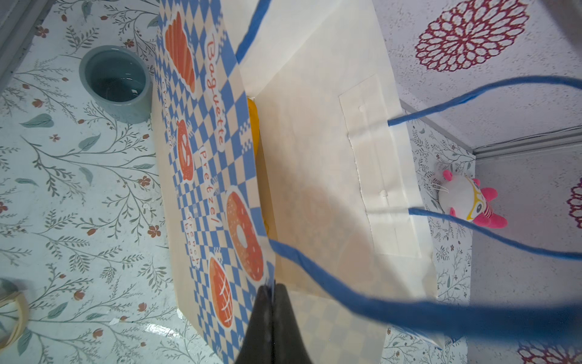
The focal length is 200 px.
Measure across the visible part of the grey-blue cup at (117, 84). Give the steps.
Actual size ≈ 7.9 cm
Edges: (98, 104), (142, 60)
Apparent size = sqrt((142 - 98)^2 + (104 - 60)^2) = 62 px
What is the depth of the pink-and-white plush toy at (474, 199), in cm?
53.5
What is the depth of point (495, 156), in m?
0.697
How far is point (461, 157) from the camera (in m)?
0.678
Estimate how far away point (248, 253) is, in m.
0.102
